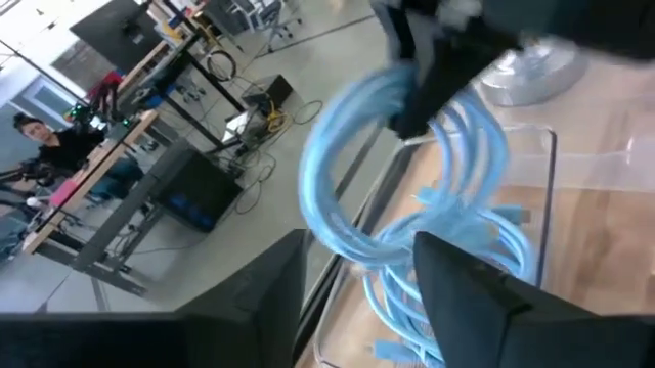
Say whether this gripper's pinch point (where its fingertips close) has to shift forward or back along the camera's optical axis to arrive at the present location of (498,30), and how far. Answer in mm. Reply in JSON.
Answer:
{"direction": "forward", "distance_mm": 45}

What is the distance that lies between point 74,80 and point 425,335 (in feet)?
15.552

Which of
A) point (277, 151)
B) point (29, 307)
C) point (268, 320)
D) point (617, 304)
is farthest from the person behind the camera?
point (29, 307)

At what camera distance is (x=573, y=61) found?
383 millimetres

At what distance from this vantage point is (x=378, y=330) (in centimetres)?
36.1

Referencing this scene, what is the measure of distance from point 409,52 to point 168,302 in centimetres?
274.0

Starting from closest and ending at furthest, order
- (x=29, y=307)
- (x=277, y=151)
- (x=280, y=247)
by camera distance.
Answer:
(x=280, y=247), (x=277, y=151), (x=29, y=307)

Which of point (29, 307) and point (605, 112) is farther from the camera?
point (29, 307)

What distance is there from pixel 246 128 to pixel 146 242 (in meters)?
1.524

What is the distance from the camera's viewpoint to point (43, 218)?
2.378 m

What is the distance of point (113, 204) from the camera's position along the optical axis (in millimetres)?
2924

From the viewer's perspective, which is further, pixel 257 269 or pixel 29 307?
pixel 29 307

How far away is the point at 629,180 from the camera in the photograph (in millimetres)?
301

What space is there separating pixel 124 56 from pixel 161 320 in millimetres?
3722

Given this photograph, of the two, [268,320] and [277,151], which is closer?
[268,320]

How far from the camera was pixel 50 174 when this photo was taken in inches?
112.57

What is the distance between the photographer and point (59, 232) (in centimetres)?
256.3

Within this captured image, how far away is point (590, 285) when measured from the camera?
273 millimetres

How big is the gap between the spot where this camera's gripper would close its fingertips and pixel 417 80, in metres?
0.119

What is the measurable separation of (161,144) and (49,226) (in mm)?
1107

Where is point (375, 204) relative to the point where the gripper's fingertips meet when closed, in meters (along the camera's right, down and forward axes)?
(0.052, 0.005, 0.354)

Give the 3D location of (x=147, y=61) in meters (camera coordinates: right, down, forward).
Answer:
(-1.739, -1.201, 3.133)

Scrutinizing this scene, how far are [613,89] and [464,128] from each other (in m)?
0.285

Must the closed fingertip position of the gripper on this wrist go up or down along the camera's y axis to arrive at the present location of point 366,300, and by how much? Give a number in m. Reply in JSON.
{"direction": "down", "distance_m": 0.115}

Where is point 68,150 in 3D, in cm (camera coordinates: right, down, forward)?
(-237.1, -33.4, 296.4)

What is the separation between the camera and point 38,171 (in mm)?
2839

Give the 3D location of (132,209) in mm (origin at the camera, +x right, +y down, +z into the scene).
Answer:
(-1577, 171, 2625)
